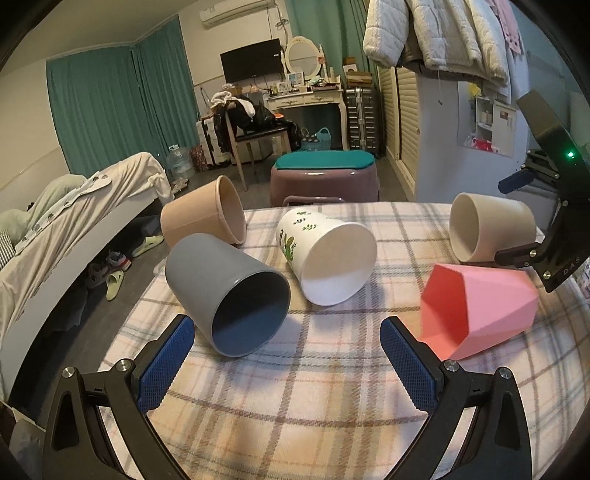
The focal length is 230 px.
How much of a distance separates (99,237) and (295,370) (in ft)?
4.502

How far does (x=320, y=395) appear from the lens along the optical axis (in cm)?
13.1

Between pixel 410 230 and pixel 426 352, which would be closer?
pixel 426 352

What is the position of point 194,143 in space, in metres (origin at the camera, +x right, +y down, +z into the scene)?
(-1.329, -1.566, 2.801)

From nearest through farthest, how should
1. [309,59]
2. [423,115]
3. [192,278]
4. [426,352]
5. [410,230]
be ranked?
[426,352]
[192,278]
[410,230]
[423,115]
[309,59]

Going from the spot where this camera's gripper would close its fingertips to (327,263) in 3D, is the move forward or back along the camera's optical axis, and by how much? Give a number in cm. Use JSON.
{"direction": "forward", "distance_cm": 3.8}

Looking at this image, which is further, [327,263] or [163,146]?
[163,146]

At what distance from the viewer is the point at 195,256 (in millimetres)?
165

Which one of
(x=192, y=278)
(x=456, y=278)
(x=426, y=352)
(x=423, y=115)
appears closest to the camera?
(x=426, y=352)

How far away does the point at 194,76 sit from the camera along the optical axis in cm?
214.0

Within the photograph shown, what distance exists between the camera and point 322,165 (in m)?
0.605

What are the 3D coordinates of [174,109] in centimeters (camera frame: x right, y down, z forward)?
(-163.9, -207.8, 251.9)

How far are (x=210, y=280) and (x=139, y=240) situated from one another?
65.95 inches

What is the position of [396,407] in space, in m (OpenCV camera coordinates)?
(0.072, 0.101, 0.110)

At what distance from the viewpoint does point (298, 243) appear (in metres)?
0.174

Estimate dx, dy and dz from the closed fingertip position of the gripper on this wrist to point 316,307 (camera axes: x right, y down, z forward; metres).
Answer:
(0.025, 0.012, 0.061)

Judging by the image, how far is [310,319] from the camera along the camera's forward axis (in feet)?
0.598

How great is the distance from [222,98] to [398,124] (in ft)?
4.491

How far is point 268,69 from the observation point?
75.06 inches

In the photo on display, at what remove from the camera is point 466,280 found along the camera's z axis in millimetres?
100

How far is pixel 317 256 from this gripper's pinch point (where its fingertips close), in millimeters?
49

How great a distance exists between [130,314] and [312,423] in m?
0.228

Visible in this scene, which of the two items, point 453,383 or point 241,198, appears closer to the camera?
point 453,383

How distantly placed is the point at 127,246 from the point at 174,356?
174.8cm

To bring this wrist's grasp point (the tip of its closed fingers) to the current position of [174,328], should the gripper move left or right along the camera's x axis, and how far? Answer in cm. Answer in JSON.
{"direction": "left", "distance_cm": 5.1}

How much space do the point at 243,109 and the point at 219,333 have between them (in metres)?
1.663

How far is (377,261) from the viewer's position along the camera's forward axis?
0.219 metres
